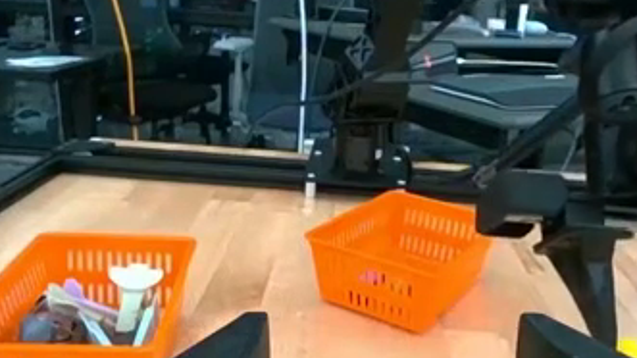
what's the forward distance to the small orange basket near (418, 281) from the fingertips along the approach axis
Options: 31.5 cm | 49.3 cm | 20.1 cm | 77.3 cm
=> 31.5 cm
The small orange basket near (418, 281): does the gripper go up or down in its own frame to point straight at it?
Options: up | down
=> down
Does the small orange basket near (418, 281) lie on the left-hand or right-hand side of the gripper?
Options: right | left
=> right
